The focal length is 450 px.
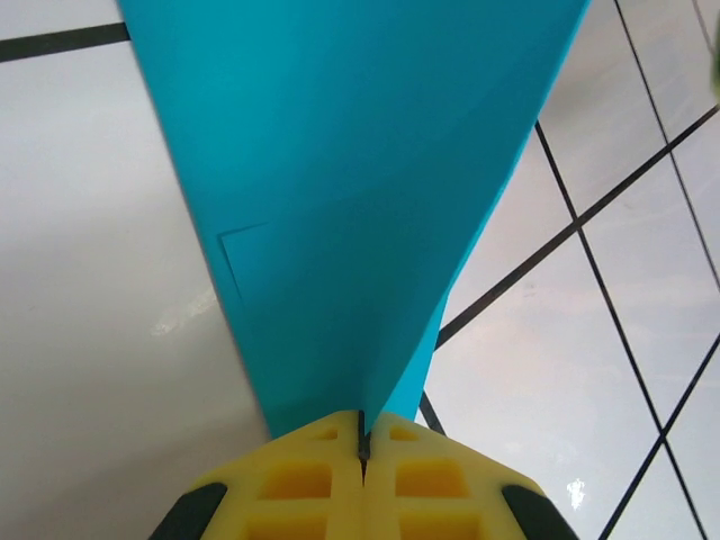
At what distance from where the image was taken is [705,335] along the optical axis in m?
0.221

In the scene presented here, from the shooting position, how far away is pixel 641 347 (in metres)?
0.188

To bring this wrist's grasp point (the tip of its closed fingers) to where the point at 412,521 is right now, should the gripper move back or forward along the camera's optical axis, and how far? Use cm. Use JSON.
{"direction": "back", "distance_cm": 3.6}

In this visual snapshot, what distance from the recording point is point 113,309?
8.7 cm

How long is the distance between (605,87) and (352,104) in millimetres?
140

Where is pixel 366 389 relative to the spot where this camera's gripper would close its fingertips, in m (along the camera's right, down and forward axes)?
(0.001, -0.005, 0.017)

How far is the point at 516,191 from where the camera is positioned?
157 millimetres

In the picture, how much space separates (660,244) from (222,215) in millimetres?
204

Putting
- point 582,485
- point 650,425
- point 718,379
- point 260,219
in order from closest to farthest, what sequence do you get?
point 260,219
point 582,485
point 650,425
point 718,379

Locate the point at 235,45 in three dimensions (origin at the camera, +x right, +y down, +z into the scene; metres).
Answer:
(-0.030, -0.056, 0.108)

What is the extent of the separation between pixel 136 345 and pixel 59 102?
0.050 metres

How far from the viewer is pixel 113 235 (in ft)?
0.291

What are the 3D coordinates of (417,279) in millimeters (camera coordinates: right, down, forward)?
(16, 2, 120)

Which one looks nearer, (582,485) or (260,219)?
(260,219)

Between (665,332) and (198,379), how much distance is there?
0.204 m

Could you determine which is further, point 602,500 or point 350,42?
point 602,500

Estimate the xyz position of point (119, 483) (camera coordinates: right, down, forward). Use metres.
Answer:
(-0.046, 0.040, 0.084)

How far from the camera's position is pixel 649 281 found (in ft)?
0.650

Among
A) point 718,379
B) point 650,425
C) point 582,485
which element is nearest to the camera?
point 582,485

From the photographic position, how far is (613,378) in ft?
0.571

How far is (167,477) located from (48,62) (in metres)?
0.085

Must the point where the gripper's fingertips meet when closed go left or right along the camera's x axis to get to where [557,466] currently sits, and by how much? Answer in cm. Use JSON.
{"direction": "right", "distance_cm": 6.7}

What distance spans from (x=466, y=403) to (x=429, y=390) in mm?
15

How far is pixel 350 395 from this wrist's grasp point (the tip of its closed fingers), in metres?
0.016

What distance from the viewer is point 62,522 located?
0.259 ft

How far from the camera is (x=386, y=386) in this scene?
0.368 feet
